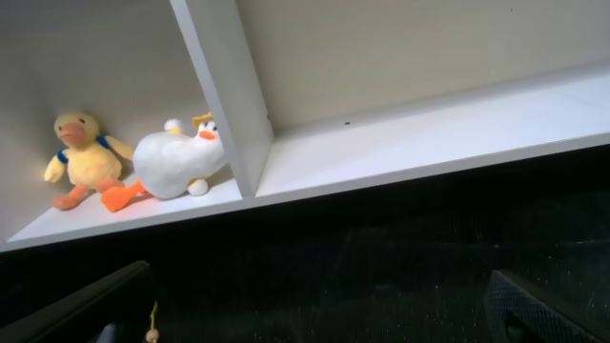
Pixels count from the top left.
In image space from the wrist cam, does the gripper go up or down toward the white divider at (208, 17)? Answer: up
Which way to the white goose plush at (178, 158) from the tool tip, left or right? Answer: left
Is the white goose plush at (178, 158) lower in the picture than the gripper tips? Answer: No.
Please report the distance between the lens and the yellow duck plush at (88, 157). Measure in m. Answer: 0.420
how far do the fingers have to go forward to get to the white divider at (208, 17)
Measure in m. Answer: 0.239
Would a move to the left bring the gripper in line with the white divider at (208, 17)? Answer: Yes.
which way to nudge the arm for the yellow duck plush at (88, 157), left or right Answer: left
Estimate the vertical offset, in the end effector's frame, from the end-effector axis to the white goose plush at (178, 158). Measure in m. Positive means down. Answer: 0.069
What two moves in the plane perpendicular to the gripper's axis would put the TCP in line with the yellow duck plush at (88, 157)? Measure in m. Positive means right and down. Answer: -0.298, 0.105
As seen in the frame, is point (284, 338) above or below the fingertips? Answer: Below.
